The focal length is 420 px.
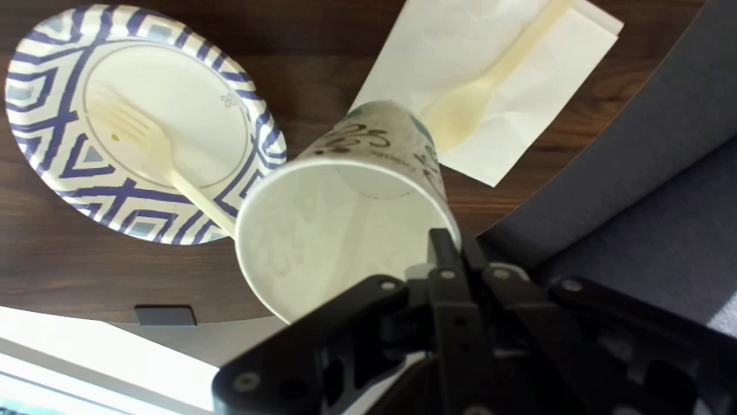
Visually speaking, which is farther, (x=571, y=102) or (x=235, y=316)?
(x=235, y=316)

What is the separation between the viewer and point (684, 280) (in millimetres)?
976

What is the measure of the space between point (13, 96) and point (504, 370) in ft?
0.904

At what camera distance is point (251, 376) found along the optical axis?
0.085 metres

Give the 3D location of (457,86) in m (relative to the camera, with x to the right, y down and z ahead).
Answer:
(0.054, -0.077, 0.265)

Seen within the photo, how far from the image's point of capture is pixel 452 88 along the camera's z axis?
26.6 cm

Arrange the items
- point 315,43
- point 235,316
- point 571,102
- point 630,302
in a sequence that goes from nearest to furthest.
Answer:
point 630,302
point 315,43
point 571,102
point 235,316

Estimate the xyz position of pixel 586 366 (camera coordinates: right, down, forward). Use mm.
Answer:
(41, 30, 81)

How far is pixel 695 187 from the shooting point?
1056 millimetres

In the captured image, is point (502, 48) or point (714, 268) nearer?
point (502, 48)

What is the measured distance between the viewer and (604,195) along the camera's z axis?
112.1 centimetres

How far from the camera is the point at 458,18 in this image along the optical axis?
24.2 centimetres

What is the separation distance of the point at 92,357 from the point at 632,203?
1.344m

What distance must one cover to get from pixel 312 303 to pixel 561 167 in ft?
0.706

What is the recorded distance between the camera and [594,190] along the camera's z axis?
43.82 inches

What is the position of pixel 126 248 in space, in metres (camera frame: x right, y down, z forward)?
(-0.200, 0.033, 0.346)

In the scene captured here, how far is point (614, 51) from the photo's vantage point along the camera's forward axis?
257 mm

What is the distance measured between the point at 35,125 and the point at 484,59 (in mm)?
264

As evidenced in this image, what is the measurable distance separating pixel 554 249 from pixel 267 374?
1.281 metres

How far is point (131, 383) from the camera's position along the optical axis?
92.4 centimetres

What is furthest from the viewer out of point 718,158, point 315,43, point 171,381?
point 718,158

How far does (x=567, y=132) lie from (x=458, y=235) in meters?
0.181

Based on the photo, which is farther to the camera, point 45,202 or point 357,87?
point 45,202
